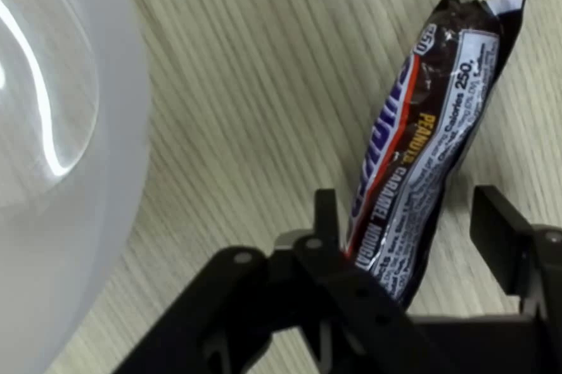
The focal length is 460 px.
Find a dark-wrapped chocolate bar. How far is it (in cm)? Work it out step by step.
Position in the image: (426, 123)
Opposite edges: (378, 116), (466, 150)
Size in the image = √((466 - 378)² + (150 - 116)²) = 94 px
Physical size ≈ 3.3 cm
Distance from the camera = focal length × physical size / size in the image = 460 × 3.3 / 94 = 16.1 cm
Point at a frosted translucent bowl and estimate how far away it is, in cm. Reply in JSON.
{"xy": [31, 82], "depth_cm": 18.0}
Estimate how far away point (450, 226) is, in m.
0.187
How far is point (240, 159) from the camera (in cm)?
18.4
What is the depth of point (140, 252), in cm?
19.5
